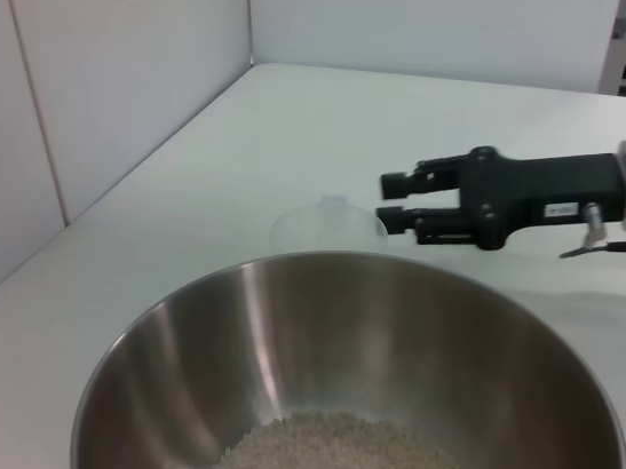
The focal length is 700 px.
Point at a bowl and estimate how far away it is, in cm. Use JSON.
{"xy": [401, 342], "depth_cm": 38.4}
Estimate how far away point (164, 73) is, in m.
0.673
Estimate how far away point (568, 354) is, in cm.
31.0
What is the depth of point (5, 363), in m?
0.452
